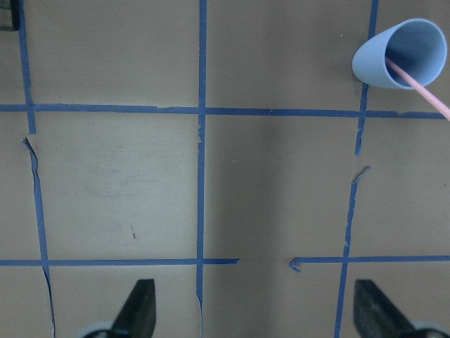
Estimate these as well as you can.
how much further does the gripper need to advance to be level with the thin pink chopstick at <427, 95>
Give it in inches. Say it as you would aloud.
nine inches
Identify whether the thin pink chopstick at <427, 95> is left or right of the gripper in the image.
right
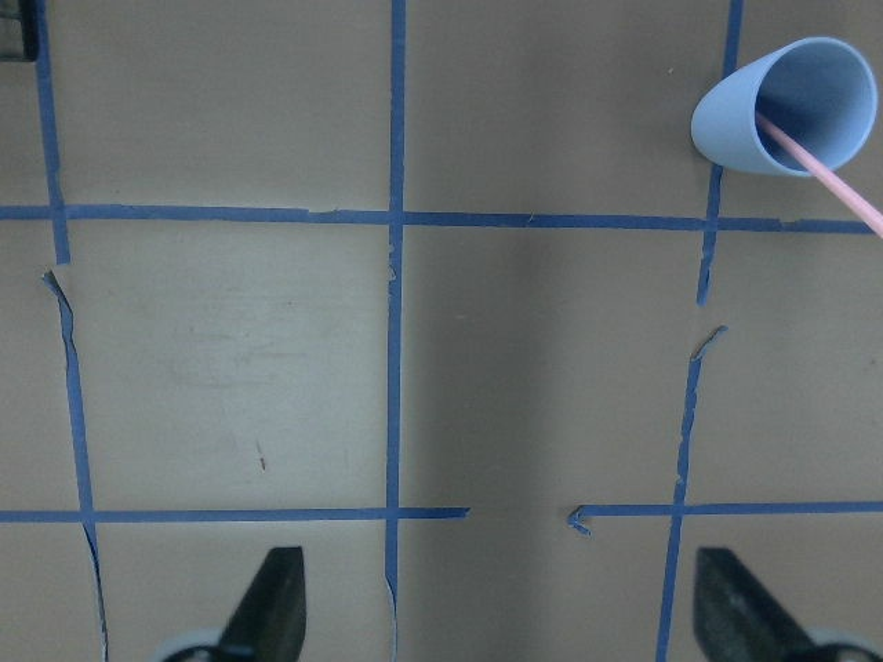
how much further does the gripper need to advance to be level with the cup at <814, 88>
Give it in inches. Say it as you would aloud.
eleven inches
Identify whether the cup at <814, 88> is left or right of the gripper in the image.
right
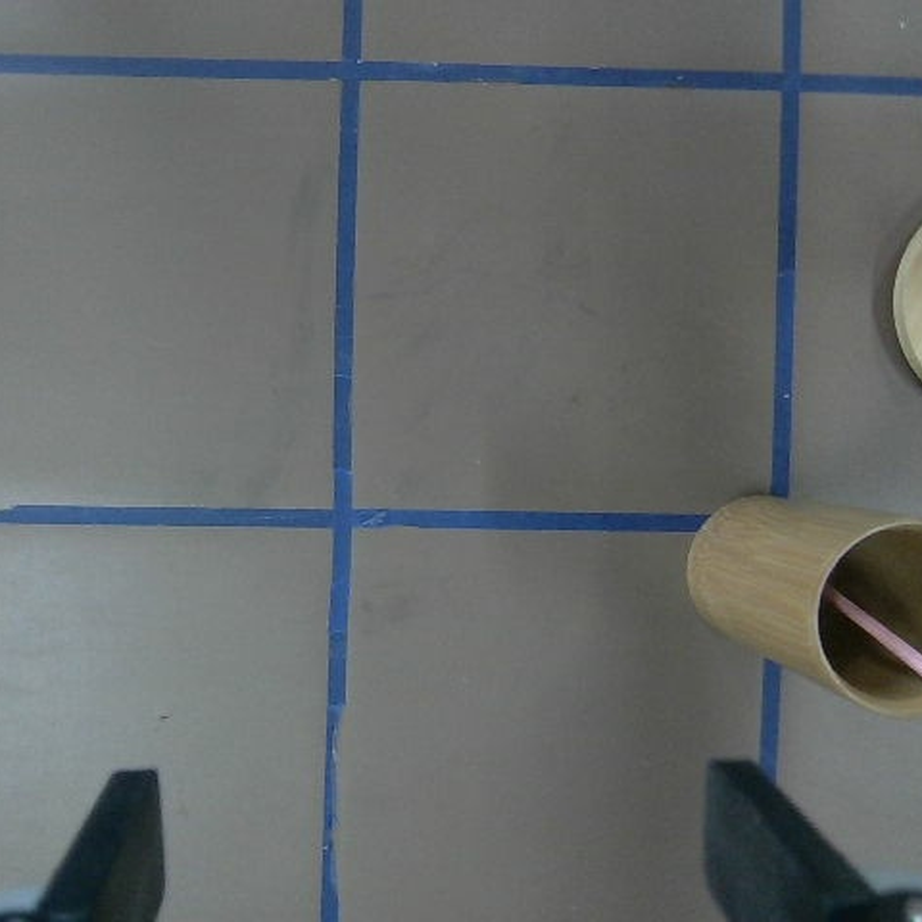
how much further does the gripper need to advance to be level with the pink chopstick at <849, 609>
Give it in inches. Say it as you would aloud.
nine inches
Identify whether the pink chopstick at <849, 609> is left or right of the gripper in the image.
right
